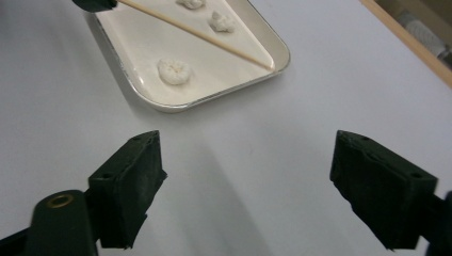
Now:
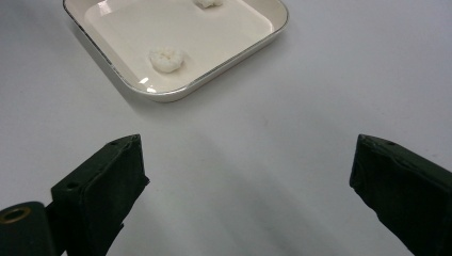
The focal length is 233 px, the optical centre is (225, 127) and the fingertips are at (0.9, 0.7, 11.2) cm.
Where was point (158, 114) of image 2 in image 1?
[155, 122]
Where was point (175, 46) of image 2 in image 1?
[184, 61]
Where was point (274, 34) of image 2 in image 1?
[276, 73]
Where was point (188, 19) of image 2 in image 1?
[199, 38]
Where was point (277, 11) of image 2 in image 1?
[281, 52]
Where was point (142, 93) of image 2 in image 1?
[146, 100]
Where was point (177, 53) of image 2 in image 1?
[185, 69]
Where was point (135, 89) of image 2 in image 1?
[141, 95]
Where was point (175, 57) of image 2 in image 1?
[183, 72]
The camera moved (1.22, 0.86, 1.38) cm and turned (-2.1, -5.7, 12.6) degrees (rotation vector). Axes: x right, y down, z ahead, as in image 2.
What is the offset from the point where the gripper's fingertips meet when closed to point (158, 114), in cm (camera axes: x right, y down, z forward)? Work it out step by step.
Same point in image 1: (155, 122)
Lens distortion: small
Corrected for the turn = (155, 122) rotated by (2.1, 5.7, -12.6) degrees = (179, 126)
Shift in x = 179 - 158 = 21 px
Pixels from centre = 179 - 225 = -46 px
Depth = (focal length * move right - pixels from centre * move ahead) / shift = (233 * 1.22 - (-46) * 1.38) / 21 = (284.26 - (-63.48)) / 21 = 347.74 / 21 = 16.6 cm
Right of the camera = (x - centre x) * depth / focal length = (158 - 225) * 16.6 / 233 = -4.8 cm
Down from the camera = (y - centre y) * depth / focal length = (114 - 127) * 16.6 / 233 = -0.9 cm
From the fingertips = (right, down, depth) - fingertips = (-4.8, -0.9, 16.6) - (0.9, 0.7, 11.2) = (-5.7, -1.6, 5.4) cm
Between the fingers? no
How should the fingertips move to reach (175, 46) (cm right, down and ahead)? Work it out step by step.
Same point in image 1: (184, 61)
Lens distortion: small
Corrected for the turn = (184, 61) rotated by (2.1, 5.7, -12.6) degrees = (193, 61)
Shift in x = 193 - 175 = 18 px
Pixels from centre = 193 - 225 = -32 px
Depth = (focal length * move right - pixels from centre * move ahead) / shift = (233 * 1.22 - (-32) * 1.38) / 18 = (284.26 - (-44.16)) / 18 = 328.42 / 18 = 18.2 cm
Right of the camera = (x - centre x) * depth / focal length = (175 - 225) * 18.2 / 233 = -3.9 cm
Down from the camera = (y - centre y) * depth / focal length = (46 - 127) * 18.2 / 233 = -6.3 cm
From the fingertips = (right, down, depth) - fingertips = (-3.9, -6.3, 18.2) - (0.9, 0.7, 11.2) = (-4.8, -7.0, 7.0) cm
Between the fingers? no
